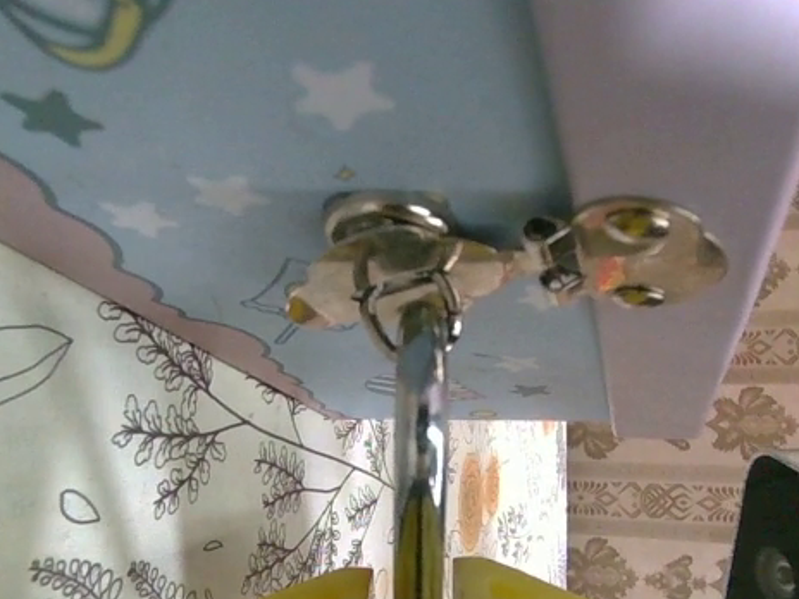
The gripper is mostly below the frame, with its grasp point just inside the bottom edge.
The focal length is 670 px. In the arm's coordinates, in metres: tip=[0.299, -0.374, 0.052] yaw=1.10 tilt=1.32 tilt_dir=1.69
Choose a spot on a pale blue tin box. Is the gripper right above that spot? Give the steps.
Pale blue tin box: pixel (278, 109)
Going straight down, the gripper lands at: (206, 582)
Gap right in the image: about -0.054 m, after correcting for the viewing angle (in raw pixels, the point is right of the landing spot)
Gap up in the image: about 0.046 m
Image right, in the arm's axes = (cos(yaw), sin(yaw)) = (cos(1.10), sin(1.10)) = (0.454, 0.891)
Image up, in the arm's axes = (-sin(yaw), cos(yaw)) = (-0.891, 0.454)
Move = gap right * image right + gap up * image up = -0.054 * (0.454, 0.891) + 0.046 * (-0.891, 0.454) = (-0.066, -0.027) m
Target = tip + move = (0.299, -0.374) + (-0.066, -0.027) = (0.233, -0.401) m
Distance to move = sqrt((-0.066)^2 + (-0.027)^2) = 0.071 m
Lined up (within 0.02 m)? 0.071 >= 0.02, so no
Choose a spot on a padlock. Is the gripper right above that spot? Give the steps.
Padlock: pixel (650, 253)
Going straight down, the gripper lands at: (206, 582)
Gap right in the image: about -0.034 m, after correcting for the viewing angle (in raw pixels, the point is right of the landing spot)
Gap up in the image: about 0.038 m
Image right, in the arm's axes = (cos(yaw), sin(yaw)) = (cos(1.10), sin(1.10)) = (0.454, 0.891)
Image up, in the arm's axes = (-sin(yaw), cos(yaw)) = (-0.891, 0.454)
Move = gap right * image right + gap up * image up = -0.034 * (0.454, 0.891) + 0.038 * (-0.891, 0.454) = (-0.049, -0.013) m
Target = tip + move = (0.299, -0.374) + (-0.049, -0.013) = (0.250, -0.387) m
Distance to move = sqrt((-0.049)^2 + (-0.013)^2) = 0.051 m
Lined up (within 0.02 m)? 0.051 >= 0.02, so no
